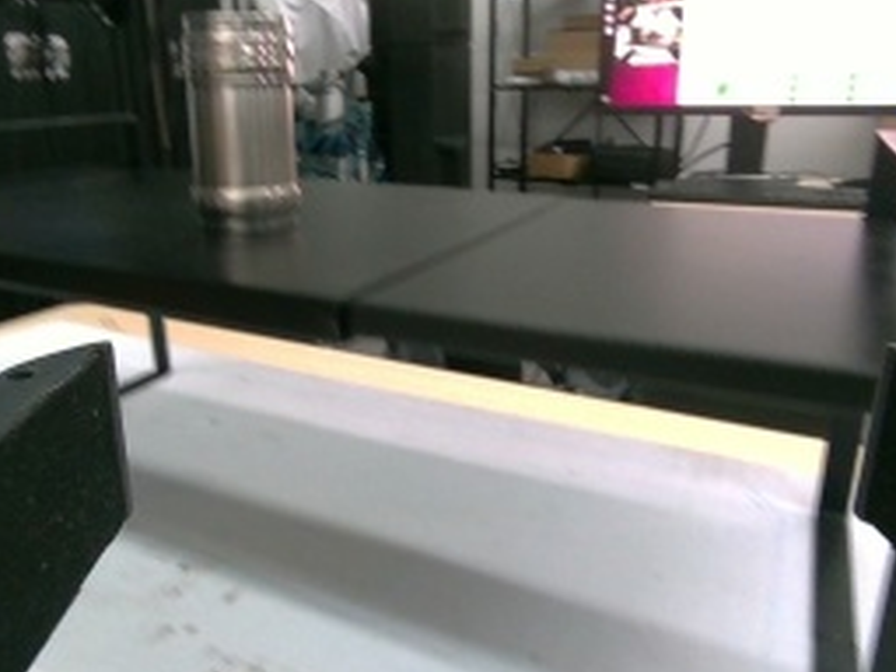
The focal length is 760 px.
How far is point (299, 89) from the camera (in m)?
2.668
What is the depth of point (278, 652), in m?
0.283
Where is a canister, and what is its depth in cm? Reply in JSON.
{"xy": [243, 117], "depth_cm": 27.9}
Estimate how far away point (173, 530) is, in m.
0.360
